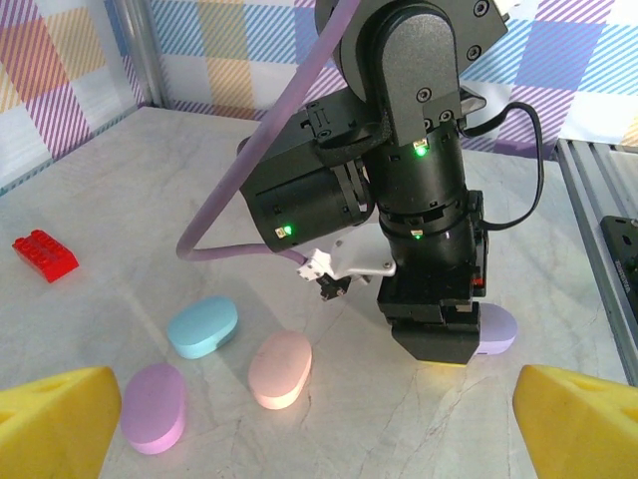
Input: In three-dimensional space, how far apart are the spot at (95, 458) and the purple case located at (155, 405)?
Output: approximately 206 mm
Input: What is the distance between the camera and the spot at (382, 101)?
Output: approximately 174 mm
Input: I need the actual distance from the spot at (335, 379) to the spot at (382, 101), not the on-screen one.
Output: approximately 219 mm
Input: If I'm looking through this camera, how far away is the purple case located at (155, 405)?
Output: approximately 268 mm
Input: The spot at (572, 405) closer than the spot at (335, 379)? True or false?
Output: true
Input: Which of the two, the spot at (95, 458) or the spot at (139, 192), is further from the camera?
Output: the spot at (139, 192)
